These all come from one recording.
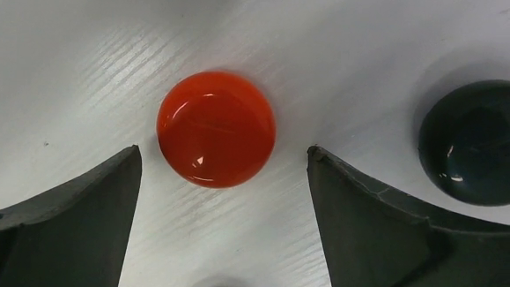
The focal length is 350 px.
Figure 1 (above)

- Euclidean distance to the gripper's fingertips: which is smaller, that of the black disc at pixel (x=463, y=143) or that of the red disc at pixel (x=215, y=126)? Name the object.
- The red disc.
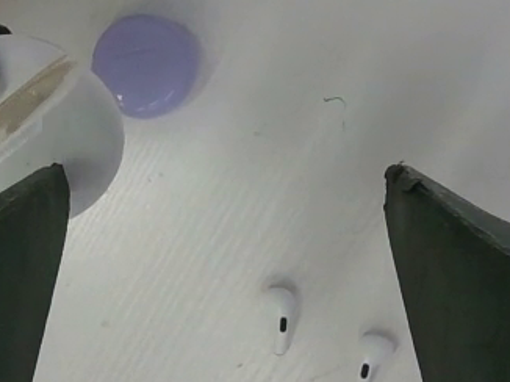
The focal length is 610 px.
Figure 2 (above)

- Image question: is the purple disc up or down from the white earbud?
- Up.
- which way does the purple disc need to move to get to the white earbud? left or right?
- Right.
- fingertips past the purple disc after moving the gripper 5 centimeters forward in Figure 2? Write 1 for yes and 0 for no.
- 0
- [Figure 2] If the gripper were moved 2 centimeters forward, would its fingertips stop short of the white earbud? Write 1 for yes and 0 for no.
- 1
